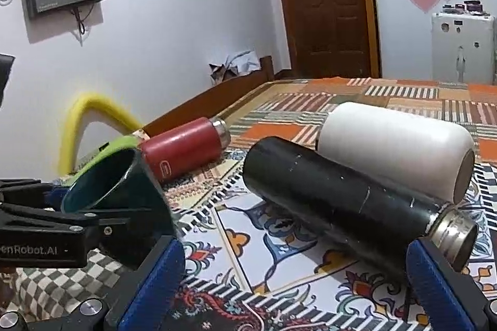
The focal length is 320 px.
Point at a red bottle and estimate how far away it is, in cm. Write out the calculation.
Pixel: (174, 153)
Edges: (178, 126), (196, 169)
Size in pixels = √((196 - 178)² + (169 - 126)²) = 47 px
Actual size ≈ 6.1 cm
Depth = focal length · actual size / size in pixels = 320 · 6.1 / 47 = 41.5 cm
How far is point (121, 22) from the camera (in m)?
1.361
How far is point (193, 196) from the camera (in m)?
0.364
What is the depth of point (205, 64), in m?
2.043
